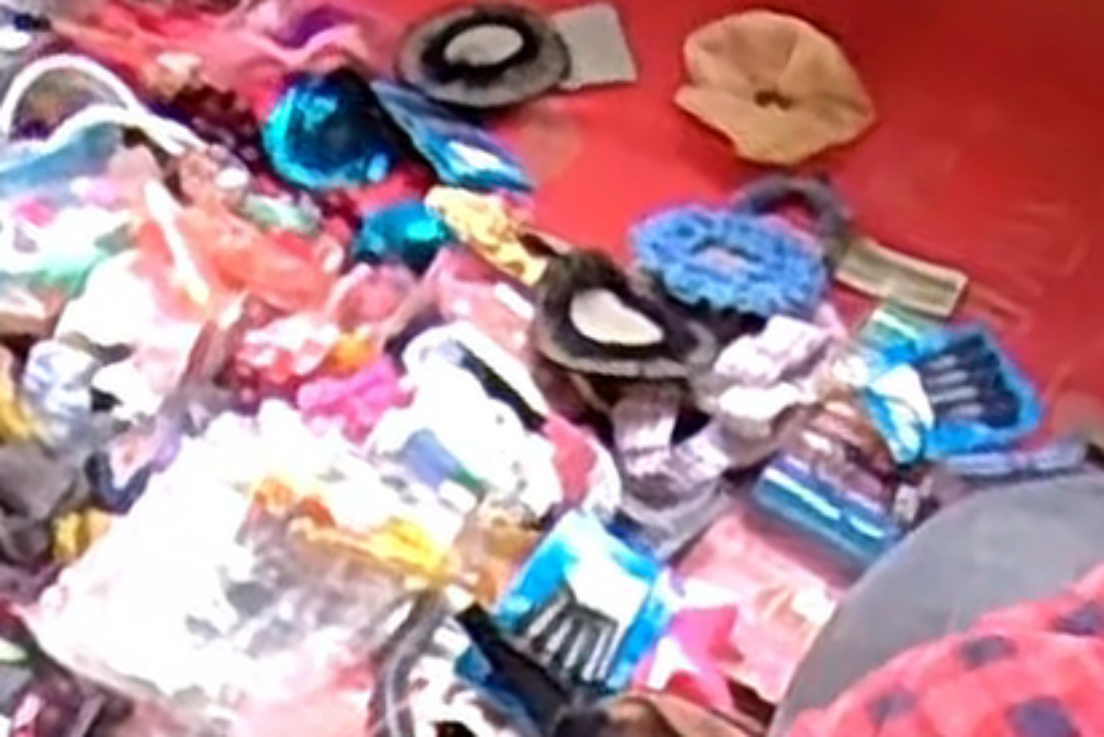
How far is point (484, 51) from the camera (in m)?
1.22
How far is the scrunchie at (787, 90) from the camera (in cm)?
119.0
